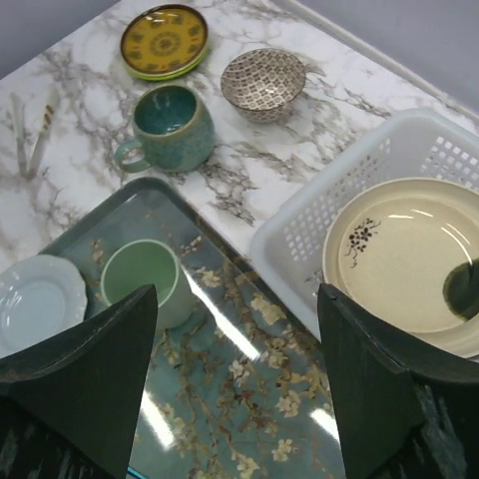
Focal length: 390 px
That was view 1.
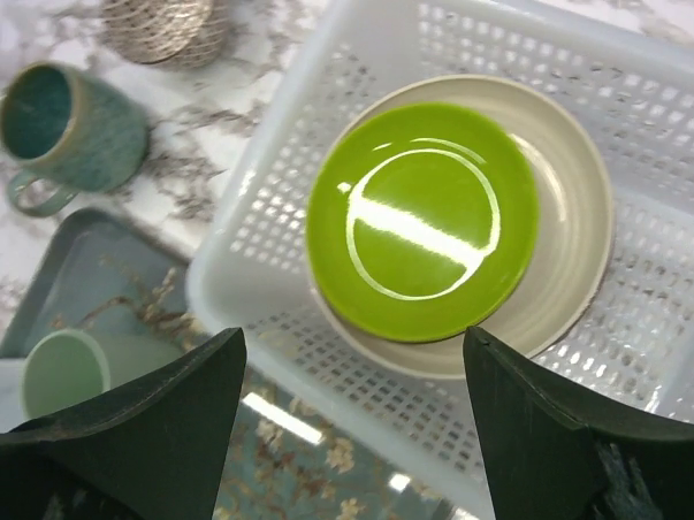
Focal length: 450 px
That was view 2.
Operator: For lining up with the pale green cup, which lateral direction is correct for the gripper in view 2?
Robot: left
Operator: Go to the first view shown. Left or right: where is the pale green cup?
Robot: left
